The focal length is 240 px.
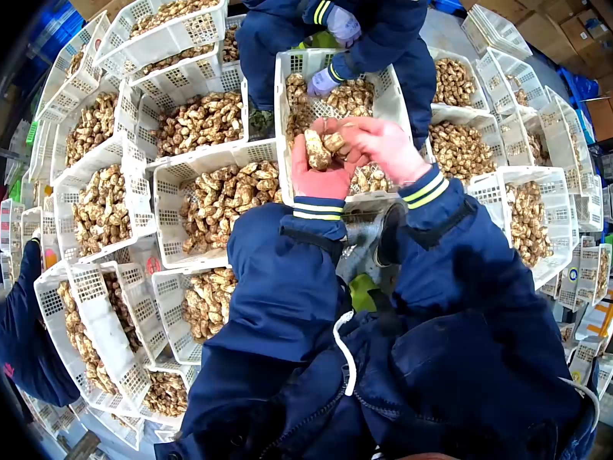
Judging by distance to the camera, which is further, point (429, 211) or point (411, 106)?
point (411, 106)

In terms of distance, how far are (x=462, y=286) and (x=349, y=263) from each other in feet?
1.994

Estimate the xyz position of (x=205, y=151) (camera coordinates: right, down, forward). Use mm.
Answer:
(-335, -256, 695)

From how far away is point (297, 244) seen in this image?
315mm

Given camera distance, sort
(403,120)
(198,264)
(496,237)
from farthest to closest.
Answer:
(198,264) > (403,120) > (496,237)

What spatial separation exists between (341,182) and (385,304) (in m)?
0.234

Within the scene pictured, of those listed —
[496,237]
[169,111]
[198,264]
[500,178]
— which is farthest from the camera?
[169,111]

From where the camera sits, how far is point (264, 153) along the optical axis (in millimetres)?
789

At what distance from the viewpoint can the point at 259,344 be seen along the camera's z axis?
26.6 centimetres

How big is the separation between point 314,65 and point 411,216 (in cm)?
58.9

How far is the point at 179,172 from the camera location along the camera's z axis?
2.506ft

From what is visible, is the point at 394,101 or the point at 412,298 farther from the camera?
the point at 394,101

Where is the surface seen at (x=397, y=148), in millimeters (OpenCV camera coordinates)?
(116, -106, 276)

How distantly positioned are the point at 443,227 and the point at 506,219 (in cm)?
30.8

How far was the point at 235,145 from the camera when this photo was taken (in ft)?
2.285

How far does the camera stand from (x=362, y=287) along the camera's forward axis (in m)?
0.805

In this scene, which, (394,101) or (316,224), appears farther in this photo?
(394,101)

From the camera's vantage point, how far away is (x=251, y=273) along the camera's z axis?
1.024 feet

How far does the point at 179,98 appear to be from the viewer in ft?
2.536

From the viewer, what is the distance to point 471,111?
2.375 feet

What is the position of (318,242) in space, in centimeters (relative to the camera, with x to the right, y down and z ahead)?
(1.6, 1.8, 32.9)

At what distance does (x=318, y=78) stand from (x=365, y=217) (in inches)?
21.05

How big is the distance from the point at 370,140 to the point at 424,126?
539 mm
